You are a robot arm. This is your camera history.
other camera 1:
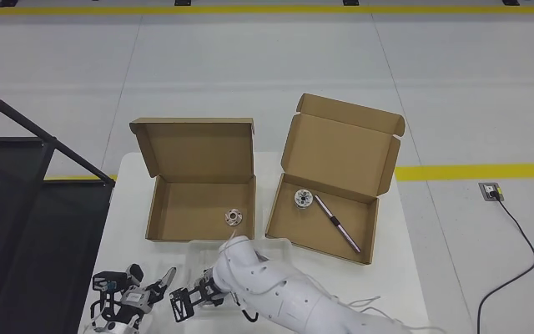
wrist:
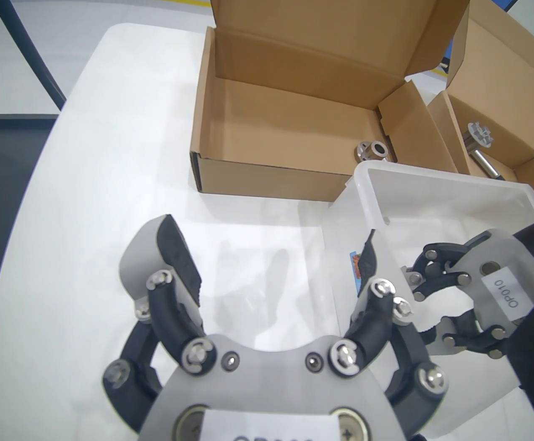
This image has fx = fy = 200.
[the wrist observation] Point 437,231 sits 0.296 meters from the camera.
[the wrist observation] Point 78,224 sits 0.180 meters from the camera.
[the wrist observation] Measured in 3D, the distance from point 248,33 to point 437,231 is 0.383 meters.
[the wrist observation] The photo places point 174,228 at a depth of 0.096 meters.
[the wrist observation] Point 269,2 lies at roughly 0.227 meters from the camera.
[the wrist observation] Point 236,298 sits 0.190 meters from the camera.
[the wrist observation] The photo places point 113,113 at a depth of 0.234 meters.
